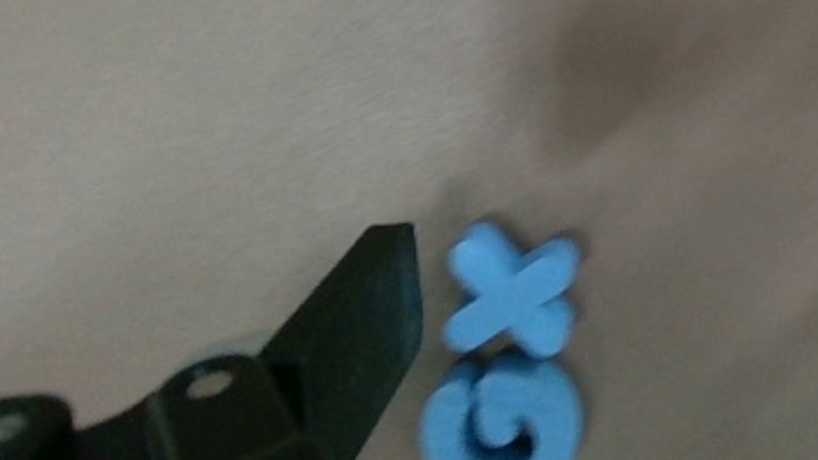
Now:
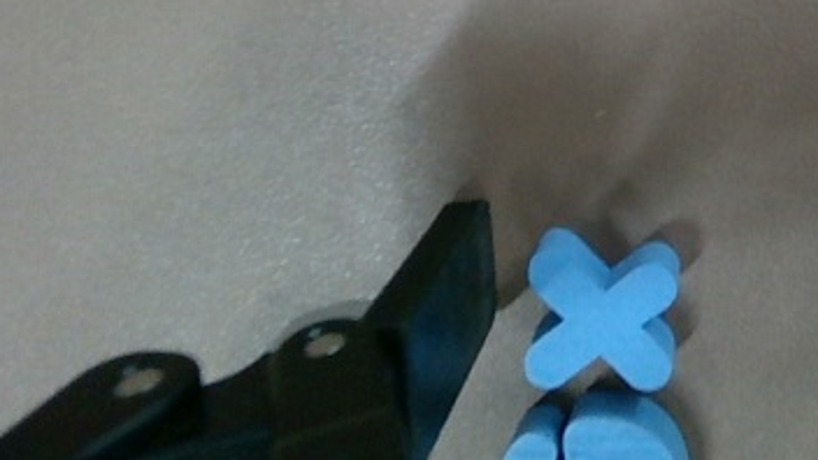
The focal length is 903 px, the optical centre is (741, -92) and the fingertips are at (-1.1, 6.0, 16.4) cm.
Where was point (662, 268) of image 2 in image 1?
[562, 259]
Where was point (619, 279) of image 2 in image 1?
[526, 266]
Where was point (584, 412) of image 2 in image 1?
[494, 370]
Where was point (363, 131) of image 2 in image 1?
[329, 136]
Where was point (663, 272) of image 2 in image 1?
[563, 262]
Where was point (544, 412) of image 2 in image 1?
[462, 368]
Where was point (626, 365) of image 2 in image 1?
[527, 337]
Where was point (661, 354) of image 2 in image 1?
[558, 328]
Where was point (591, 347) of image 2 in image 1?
[501, 320]
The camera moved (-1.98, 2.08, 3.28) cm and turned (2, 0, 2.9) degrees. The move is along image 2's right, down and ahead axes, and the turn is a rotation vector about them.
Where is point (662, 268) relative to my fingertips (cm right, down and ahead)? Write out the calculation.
Match in image 1: (562, 259)
Lens distortion: small
With the camera's turn undone = (562, 259) rotated by (-2, 0, -2.9) degrees = (578, 305)
Disparity in x = 578 - 662 = -84 px
Pixels from centre = 578 - 741 = -163 px
Depth = (focal length * move right - pixels from centre * move ahead) / disparity = (903 * (-1.98) - (-163) * 3.28) / (-84) = (-1787.94 - (-534.64)) / (-84) = -1253.3 / (-84) = 14.9 cm
Right of the camera = (x - centre x) * depth / focal length = (662 - 741) * 14.9 / 903 = -1.3 cm
Down from the camera = (y - centre y) * depth / focal length = (268 - (-92)) * 14.9 / 903 = 5.9 cm
From the fingertips = (right, down, depth) - fingertips = (-1.3, 5.9, 14.9) - (-1.1, 6.0, 16.4) = (-0.2, -0.1, -1.5) cm
Would closing now pinch that exact spot? yes
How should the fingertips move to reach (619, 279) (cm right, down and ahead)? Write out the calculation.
Match in image 1: (526, 266)
Lens distortion: small
With the camera's turn undone = (526, 266) rotated by (-2, 0, -2.9) degrees = (542, 314)
Disparity in x = 542 - 619 = -77 px
Pixels from centre = 542 - 741 = -199 px
Depth = (focal length * move right - pixels from centre * move ahead) / disparity = (903 * (-1.98) - (-199) * 3.28) / (-77) = (-1787.94 - (-652.72)) / (-77) = -1135.22 / (-77) = 14.7 cm
Right of the camera = (x - centre x) * depth / focal length = (619 - 741) * 14.7 / 903 = -2.0 cm
Down from the camera = (y - centre y) * depth / focal length = (279 - (-92)) * 14.7 / 903 = 6.0 cm
From the fingertips = (right, down, depth) - fingertips = (-2.0, 6.0, 14.7) - (-1.1, 6.0, 16.4) = (-0.9, 0.0, -1.7) cm
Would closing now pinch that exact spot? yes
